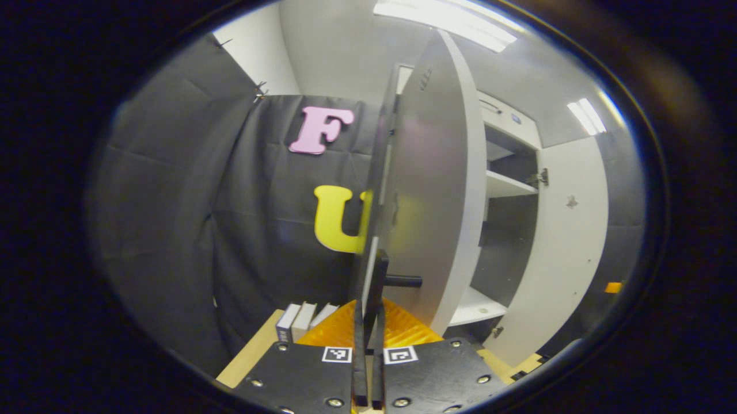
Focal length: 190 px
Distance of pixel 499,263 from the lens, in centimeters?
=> Approximately 34.4cm
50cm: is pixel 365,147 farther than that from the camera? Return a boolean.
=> True
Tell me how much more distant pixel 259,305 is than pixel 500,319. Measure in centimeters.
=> Approximately 32.0cm
